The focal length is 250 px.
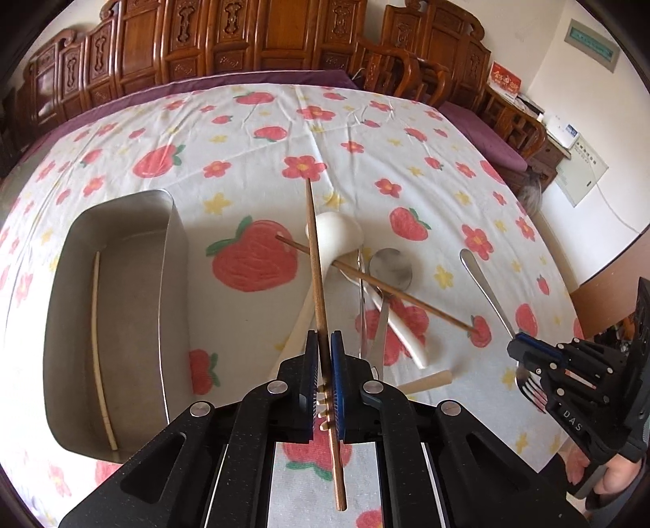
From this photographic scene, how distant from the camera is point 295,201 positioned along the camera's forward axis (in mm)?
259

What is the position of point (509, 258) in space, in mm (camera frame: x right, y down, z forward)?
(263, -26, 284)

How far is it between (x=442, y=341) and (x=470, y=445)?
0.171 m

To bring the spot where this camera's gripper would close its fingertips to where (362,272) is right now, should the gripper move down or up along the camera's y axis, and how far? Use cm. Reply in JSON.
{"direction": "up", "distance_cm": 3.8}

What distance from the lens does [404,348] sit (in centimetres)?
19.8

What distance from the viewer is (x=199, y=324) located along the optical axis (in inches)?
7.06

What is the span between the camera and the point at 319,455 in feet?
0.481

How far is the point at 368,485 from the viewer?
13.8 centimetres

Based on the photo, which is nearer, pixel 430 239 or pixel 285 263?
pixel 285 263

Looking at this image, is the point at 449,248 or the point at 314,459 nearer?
the point at 314,459

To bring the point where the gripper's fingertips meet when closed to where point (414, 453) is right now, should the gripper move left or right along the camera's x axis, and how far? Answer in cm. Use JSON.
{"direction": "right", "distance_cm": 2.2}

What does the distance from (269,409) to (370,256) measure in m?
0.193

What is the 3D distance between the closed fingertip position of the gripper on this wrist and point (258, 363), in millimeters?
72

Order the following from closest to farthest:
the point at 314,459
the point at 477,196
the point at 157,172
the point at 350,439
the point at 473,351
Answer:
the point at 350,439 < the point at 314,459 < the point at 473,351 < the point at 157,172 < the point at 477,196

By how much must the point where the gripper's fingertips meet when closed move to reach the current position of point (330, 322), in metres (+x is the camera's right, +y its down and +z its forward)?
(0.005, 0.002, 0.069)

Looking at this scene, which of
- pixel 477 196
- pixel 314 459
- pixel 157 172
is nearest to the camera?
pixel 314 459

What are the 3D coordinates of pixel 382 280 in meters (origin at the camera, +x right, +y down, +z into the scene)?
(0.053, 0.004, 0.223)

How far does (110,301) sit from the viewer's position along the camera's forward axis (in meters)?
0.167

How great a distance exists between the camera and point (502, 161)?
2.495 ft

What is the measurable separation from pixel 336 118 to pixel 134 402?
481mm

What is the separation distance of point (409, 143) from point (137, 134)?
492 millimetres

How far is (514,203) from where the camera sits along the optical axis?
0.370m

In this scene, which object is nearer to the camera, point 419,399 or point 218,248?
point 419,399

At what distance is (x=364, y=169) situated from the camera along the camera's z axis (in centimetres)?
31.0

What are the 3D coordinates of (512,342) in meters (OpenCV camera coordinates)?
(0.162, 0.057, 0.165)

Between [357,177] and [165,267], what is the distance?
0.244m

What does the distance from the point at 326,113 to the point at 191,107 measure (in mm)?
267
